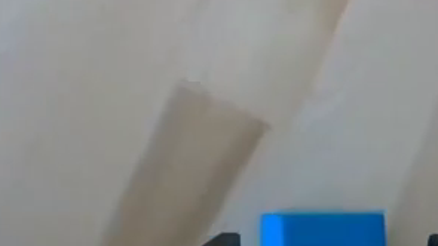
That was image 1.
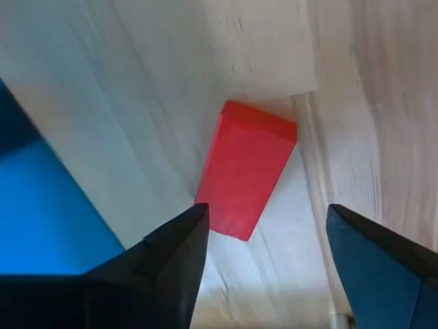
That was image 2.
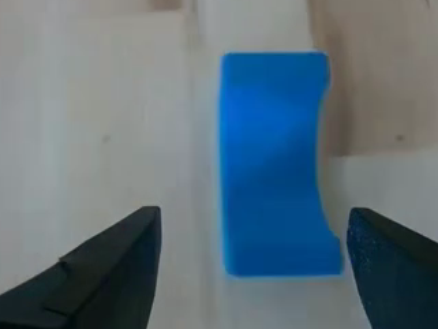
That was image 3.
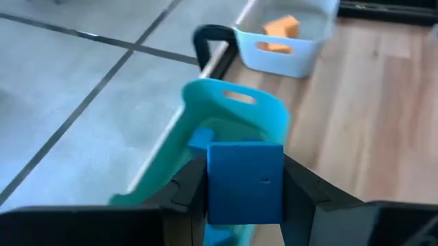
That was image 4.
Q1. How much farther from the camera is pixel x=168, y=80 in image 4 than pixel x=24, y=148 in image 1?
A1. 1.460 meters

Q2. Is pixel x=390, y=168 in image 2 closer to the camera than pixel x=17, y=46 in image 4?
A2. yes

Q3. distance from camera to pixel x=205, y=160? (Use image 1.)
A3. ~0.151 meters

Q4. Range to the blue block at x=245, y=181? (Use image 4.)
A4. ~0.085 meters

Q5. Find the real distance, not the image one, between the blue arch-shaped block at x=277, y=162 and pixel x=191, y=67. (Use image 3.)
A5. ~0.047 meters

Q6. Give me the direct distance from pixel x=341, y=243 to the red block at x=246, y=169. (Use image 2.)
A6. ~0.045 meters

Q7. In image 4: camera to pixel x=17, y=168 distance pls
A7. ~1.400 meters

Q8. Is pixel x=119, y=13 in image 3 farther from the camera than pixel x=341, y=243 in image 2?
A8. yes

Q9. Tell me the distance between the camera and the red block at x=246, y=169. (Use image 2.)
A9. ~0.119 meters

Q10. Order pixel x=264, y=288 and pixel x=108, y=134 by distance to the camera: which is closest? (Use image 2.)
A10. pixel x=108, y=134

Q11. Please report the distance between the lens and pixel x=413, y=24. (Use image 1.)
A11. ~0.163 meters

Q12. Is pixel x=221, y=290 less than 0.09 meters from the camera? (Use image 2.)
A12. no

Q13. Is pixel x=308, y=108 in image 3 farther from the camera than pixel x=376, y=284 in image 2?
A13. yes

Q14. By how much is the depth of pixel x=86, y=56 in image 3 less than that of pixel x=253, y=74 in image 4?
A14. 0.232 meters

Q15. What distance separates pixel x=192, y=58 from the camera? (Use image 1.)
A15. ~0.156 meters

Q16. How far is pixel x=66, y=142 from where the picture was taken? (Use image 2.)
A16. ~0.151 meters

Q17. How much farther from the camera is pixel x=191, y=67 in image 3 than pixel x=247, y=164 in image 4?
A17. 0.065 meters

